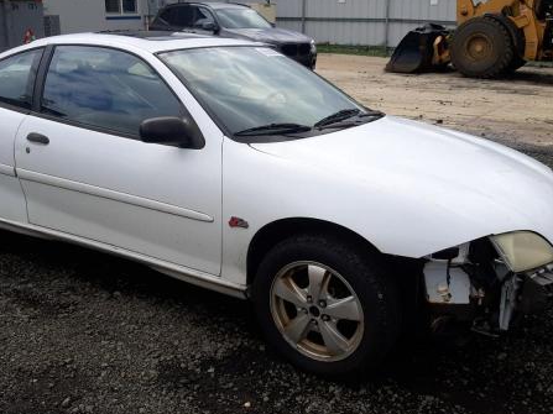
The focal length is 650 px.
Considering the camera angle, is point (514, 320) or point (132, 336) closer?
point (514, 320)

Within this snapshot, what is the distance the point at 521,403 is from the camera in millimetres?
2947

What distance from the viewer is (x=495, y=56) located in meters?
15.2

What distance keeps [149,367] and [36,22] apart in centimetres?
1097

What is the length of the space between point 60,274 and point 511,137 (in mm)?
6647

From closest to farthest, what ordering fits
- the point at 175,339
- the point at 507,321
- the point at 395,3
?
the point at 507,321 → the point at 175,339 → the point at 395,3

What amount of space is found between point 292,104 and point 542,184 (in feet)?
4.57

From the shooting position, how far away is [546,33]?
14872 millimetres

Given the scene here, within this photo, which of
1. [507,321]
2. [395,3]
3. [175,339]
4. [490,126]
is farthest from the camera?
[395,3]

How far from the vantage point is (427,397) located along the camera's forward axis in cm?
298

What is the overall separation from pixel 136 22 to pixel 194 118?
19860 mm

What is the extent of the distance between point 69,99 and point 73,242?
2.83ft

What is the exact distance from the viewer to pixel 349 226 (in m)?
2.81

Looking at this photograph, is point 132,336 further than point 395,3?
No

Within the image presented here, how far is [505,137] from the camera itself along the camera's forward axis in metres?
8.76

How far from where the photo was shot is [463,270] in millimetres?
2767

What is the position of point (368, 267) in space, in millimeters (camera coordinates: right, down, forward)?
(395, 261, 2810)

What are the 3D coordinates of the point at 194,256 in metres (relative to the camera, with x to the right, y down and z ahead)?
(-0.42, 0.26, 3.34)

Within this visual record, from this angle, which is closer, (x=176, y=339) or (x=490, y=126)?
(x=176, y=339)

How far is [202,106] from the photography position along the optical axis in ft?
10.9

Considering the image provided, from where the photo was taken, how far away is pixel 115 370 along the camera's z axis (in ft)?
10.3

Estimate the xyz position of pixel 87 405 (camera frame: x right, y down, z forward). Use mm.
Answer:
(-839, 882, 2852)

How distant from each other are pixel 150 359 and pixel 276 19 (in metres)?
25.0
